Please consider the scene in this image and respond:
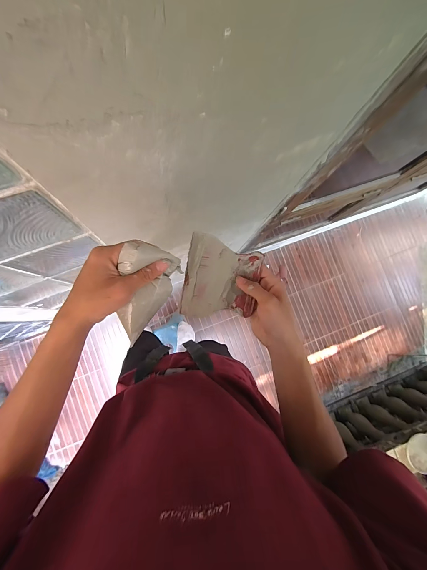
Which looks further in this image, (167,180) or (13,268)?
(13,268)

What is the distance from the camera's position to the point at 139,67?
23.7 centimetres

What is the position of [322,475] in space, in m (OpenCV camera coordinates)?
(0.144, 0.251, 0.327)

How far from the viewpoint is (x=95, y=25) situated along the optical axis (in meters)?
0.193

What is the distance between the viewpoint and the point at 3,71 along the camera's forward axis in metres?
0.198

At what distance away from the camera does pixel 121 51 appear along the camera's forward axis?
218 mm

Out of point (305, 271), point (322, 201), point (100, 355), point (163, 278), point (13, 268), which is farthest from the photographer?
point (305, 271)

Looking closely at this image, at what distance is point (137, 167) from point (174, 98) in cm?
12.2

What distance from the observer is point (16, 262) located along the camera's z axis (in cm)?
52.7

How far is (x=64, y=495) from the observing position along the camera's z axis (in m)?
0.244

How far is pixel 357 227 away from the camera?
208.8 centimetres

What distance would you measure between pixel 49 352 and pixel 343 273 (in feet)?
7.094

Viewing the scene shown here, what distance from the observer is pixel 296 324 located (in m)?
1.892

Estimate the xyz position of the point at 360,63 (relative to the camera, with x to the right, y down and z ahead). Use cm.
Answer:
(20.7, -31.1, 34.7)

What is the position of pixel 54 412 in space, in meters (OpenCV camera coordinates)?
(-0.185, 0.148, 0.287)

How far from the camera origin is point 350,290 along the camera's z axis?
2005 millimetres

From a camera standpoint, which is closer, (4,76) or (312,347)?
(4,76)

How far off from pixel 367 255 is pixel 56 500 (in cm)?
236.6

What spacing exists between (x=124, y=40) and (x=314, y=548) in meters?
0.420

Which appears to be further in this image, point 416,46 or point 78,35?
point 416,46

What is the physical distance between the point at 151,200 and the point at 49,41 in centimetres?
30.7

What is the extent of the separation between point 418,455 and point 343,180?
1.860m

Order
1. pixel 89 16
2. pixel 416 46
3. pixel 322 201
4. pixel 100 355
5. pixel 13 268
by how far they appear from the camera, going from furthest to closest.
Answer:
1. pixel 100 355
2. pixel 322 201
3. pixel 13 268
4. pixel 416 46
5. pixel 89 16
